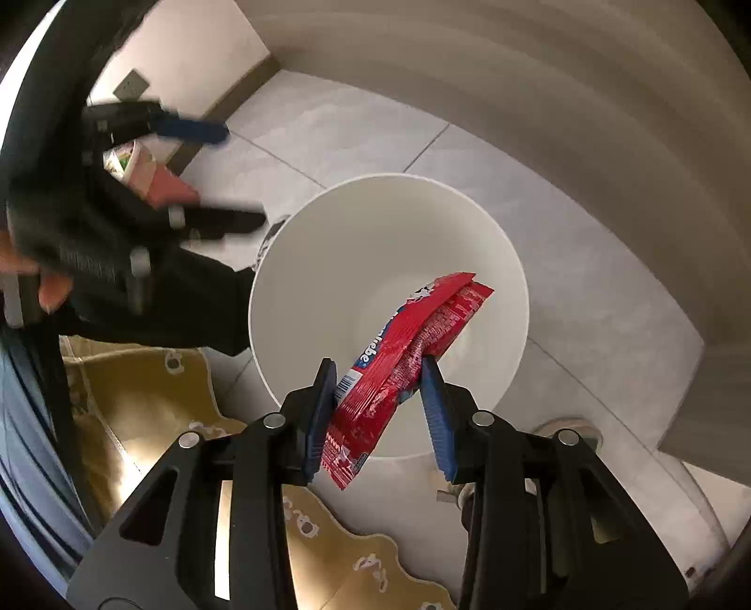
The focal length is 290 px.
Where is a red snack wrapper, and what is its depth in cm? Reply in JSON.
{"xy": [426, 324], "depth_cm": 12.3}
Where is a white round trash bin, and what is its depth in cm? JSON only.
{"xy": [371, 240], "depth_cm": 36.0}
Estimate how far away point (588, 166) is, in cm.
34.6
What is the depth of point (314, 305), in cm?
35.8
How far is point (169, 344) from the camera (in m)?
0.28
